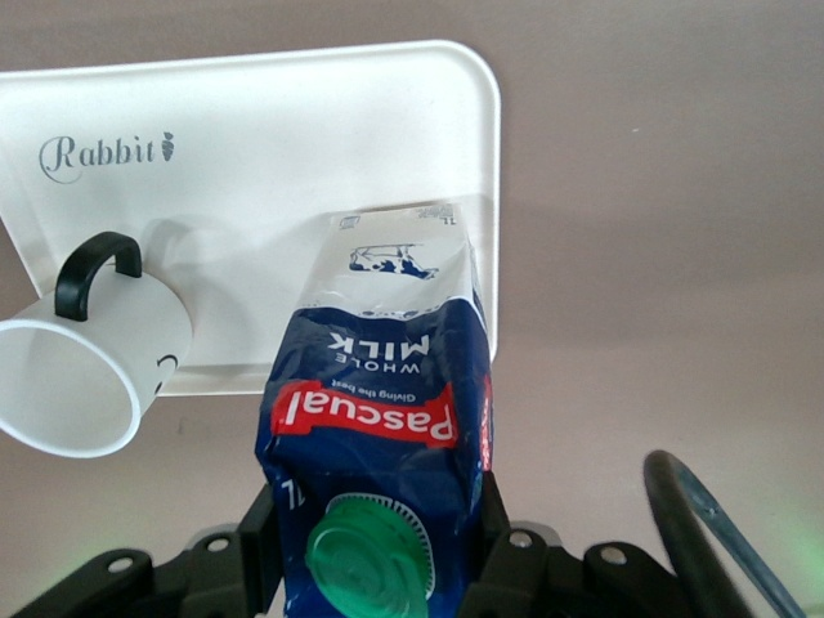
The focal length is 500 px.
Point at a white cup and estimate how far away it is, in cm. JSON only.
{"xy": [84, 383], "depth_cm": 31.6}
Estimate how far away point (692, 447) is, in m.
0.40
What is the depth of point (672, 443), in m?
0.39
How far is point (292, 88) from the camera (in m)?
0.28
